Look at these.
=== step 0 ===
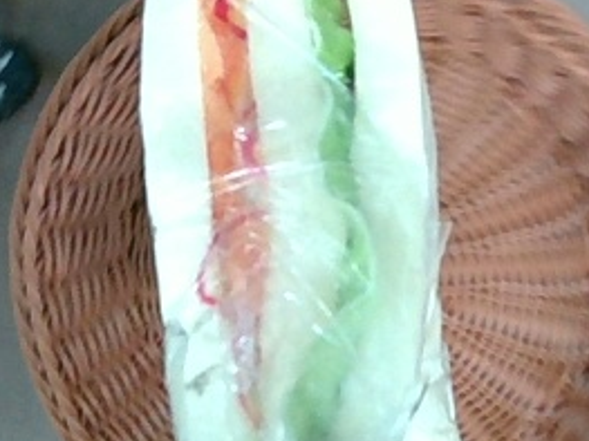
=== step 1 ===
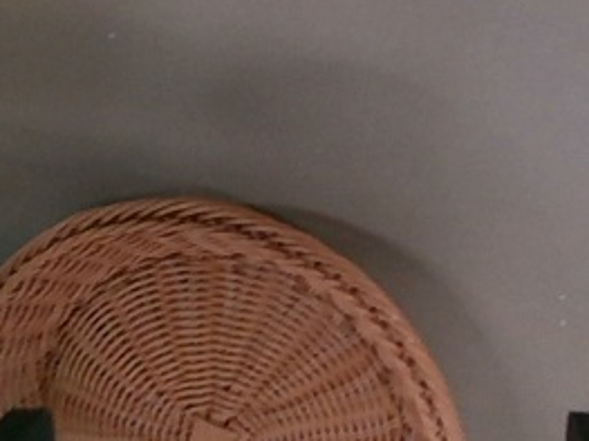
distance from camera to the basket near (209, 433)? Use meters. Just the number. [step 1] 0.506
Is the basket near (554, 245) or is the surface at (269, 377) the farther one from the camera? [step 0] basket near (554, 245)
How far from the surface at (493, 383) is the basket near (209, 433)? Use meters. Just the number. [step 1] 0.161
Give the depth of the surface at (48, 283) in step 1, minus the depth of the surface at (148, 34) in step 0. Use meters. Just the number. 0.337
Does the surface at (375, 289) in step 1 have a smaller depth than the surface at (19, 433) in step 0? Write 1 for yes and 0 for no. 1
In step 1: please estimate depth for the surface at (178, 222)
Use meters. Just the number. 0.443
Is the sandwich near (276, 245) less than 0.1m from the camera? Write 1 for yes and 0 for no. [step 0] 0
